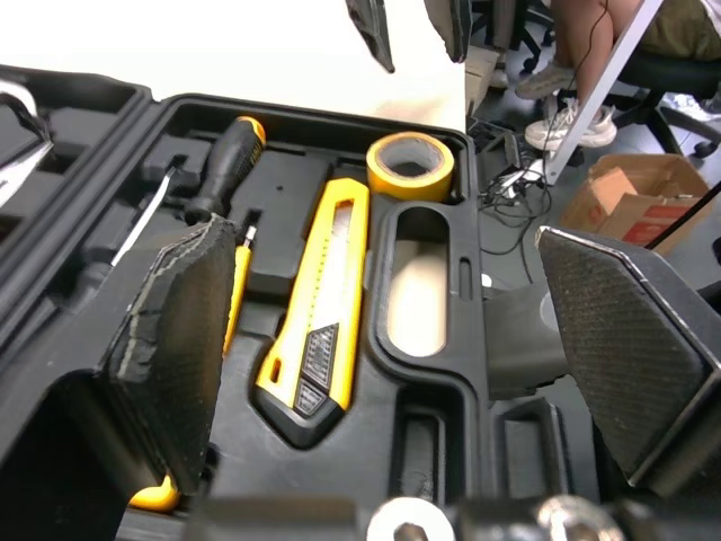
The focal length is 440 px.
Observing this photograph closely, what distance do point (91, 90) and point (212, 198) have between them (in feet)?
0.44

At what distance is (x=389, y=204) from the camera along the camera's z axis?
222mm

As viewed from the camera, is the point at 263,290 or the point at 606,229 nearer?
the point at 263,290

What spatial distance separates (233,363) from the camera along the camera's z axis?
17.4 cm

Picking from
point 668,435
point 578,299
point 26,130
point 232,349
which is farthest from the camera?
point 26,130

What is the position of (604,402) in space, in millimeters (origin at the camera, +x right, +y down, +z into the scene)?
(43, 23, 77)

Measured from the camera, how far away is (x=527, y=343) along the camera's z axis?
1.339 feet

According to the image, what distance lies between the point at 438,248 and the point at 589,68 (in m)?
1.22

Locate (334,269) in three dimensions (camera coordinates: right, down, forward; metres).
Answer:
(-0.013, 0.000, 0.202)

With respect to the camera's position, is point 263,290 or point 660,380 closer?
point 660,380

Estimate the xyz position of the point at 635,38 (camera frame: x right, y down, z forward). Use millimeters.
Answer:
(667, -567, 1059)

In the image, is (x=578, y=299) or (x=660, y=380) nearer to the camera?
(x=660, y=380)

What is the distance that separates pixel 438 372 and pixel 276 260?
0.283 ft

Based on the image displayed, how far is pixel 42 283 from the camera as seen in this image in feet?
0.61

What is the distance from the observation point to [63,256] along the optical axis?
19.5 centimetres

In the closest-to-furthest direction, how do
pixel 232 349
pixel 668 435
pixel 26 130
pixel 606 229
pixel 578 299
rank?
pixel 668 435, pixel 578 299, pixel 232 349, pixel 26 130, pixel 606 229

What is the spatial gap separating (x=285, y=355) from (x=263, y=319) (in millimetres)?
26

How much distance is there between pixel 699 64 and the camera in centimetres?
109.9

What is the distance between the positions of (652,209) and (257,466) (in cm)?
106.8

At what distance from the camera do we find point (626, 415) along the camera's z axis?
70mm

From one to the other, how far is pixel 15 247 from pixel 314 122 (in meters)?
0.16

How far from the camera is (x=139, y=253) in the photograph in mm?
69

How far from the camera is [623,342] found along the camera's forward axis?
0.07 m
